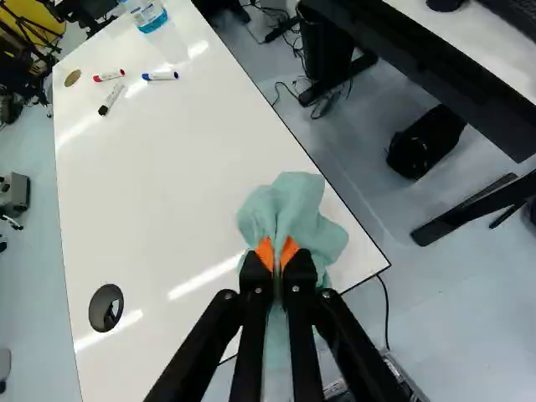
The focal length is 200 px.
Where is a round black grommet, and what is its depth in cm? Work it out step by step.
Pixel: (106, 307)
Endpoints: (105, 285), (105, 332)
Span in pixels = 332 - 285 = 47 px
Real span ≈ 8.3 cm
Depth = focal length * real span / span in pixels = 200 * 8.3 / 47 = 35.3 cm
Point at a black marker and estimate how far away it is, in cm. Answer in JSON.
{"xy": [110, 98], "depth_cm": 57.6}
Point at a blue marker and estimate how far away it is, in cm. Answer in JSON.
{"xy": [160, 75], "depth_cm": 55.5}
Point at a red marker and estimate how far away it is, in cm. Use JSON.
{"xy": [108, 75], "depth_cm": 61.8}
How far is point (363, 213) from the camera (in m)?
1.10
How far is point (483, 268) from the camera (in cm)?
90.7
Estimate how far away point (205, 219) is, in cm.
38.5
